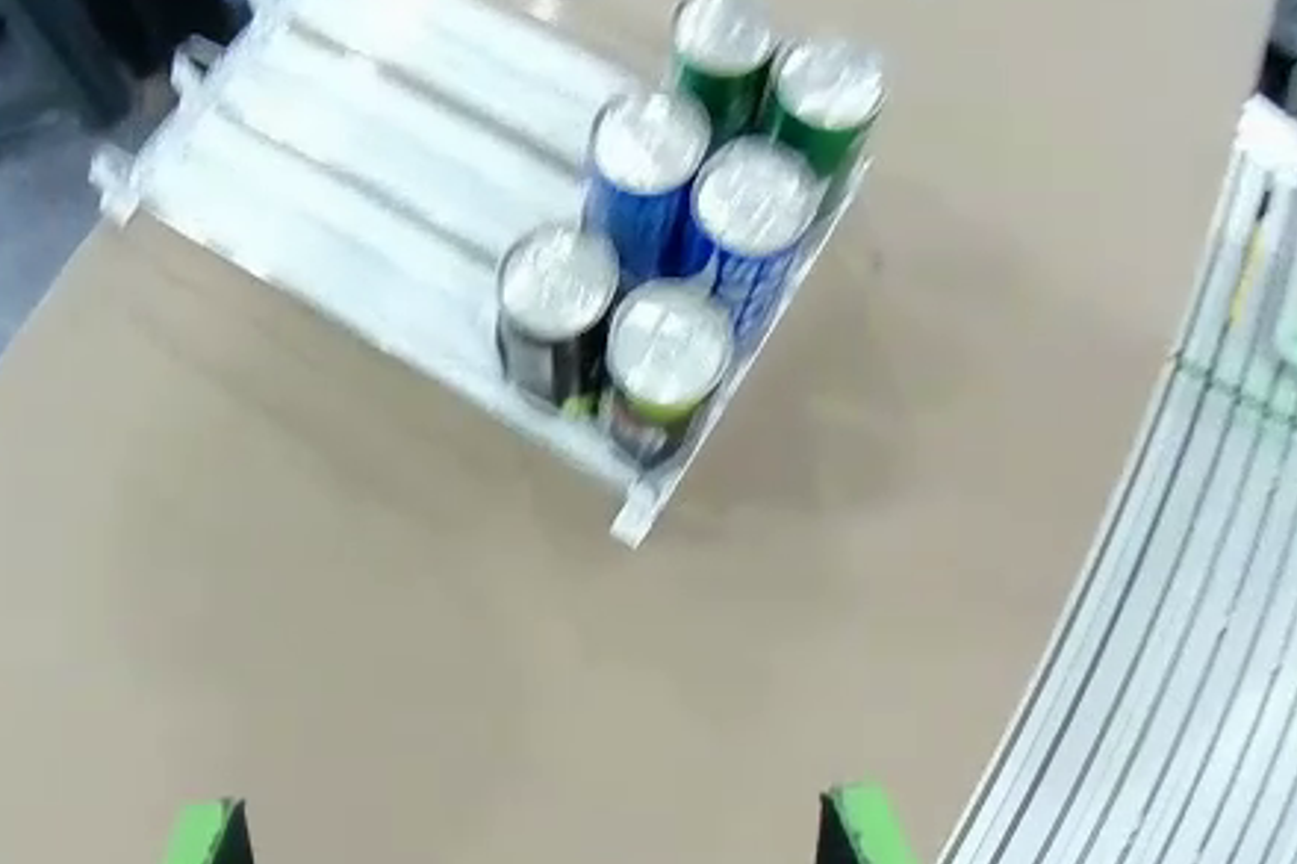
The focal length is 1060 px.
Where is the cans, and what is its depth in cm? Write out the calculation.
Location: (667, 210)
Edge pixels: (587, 171), (687, 198)
Apparent size = sqrt((687 - 587)^2 + (198 - 171)^2) = 104 px
Real size: about 4.4 cm
Depth = focal length * real size / apparent size = 1060 * 4.4 / 104 = 44.8 cm
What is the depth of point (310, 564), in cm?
54.7
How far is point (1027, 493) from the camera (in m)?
0.55
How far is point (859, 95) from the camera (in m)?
0.45
